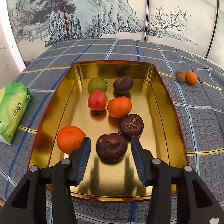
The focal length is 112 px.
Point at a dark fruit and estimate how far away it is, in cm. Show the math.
Location: (111, 147)
Edge pixels: (95, 148), (127, 148)
Size in the image = 127 − 95 = 32 px
True size ≈ 4.0 cm
Distance = focal length × true size ÷ size in the image = 112 × 4.0 ÷ 32 = 14.0 cm
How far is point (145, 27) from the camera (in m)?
0.53
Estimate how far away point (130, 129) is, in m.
0.15
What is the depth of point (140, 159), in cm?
7.5
